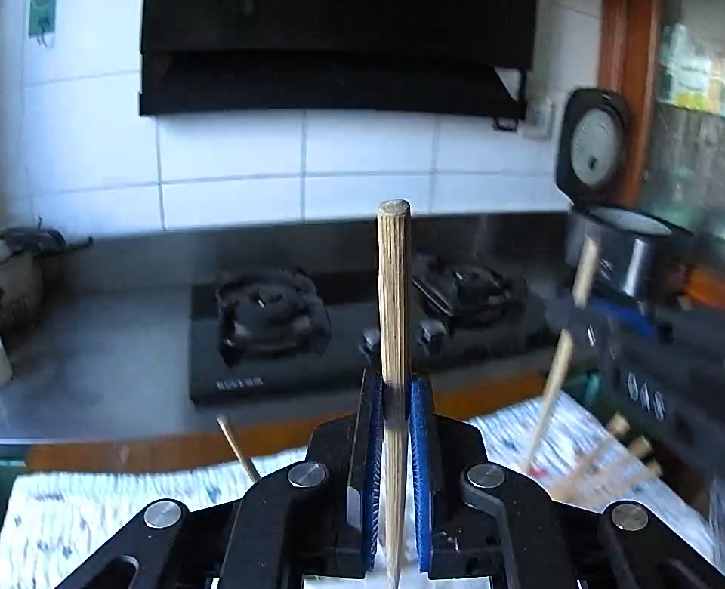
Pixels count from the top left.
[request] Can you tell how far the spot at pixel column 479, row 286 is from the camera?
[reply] Looks like 95.1 cm.
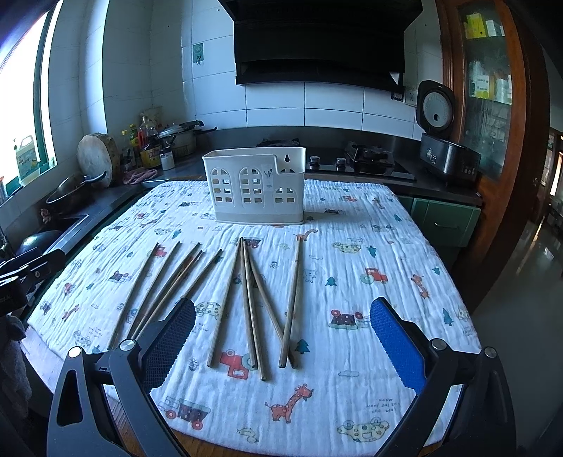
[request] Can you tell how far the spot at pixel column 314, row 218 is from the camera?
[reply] Looks like 45.4 cm.
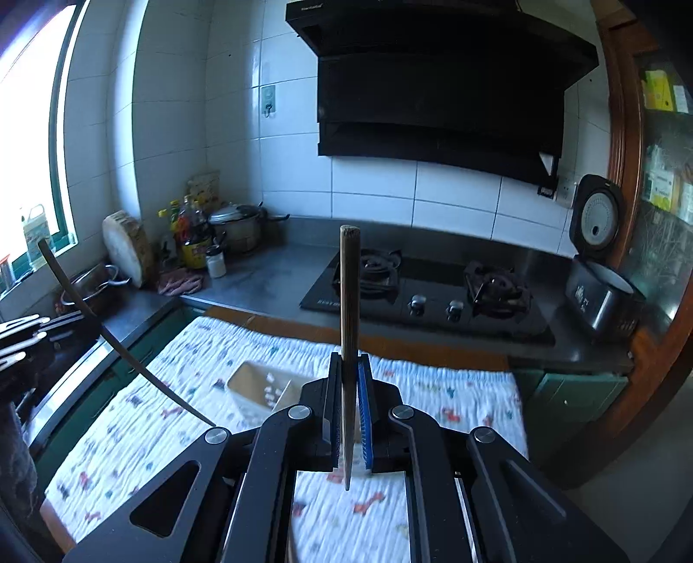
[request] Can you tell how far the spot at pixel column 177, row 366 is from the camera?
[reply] Looks like 49.4 cm.
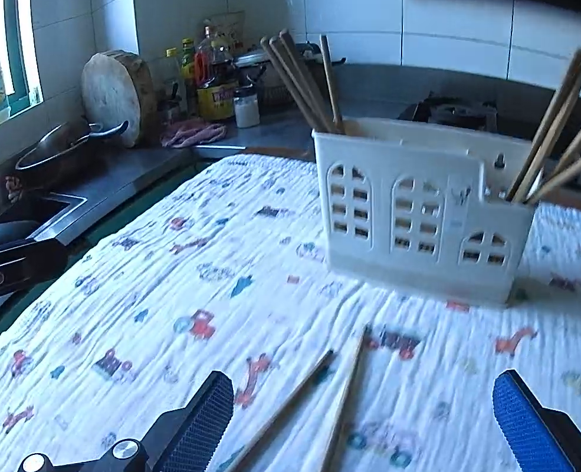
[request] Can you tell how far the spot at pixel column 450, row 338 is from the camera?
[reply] Looks like 26.8 cm.
